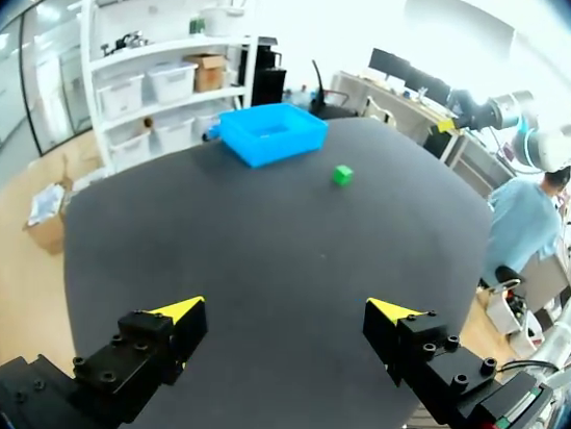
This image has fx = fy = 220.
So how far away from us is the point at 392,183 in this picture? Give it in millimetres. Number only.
524
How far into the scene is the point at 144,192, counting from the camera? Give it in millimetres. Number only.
358
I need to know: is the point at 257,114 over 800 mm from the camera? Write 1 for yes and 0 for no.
0
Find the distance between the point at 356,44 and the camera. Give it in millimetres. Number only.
2219
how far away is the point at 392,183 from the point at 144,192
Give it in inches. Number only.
22.7
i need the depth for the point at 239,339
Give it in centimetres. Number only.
22.4
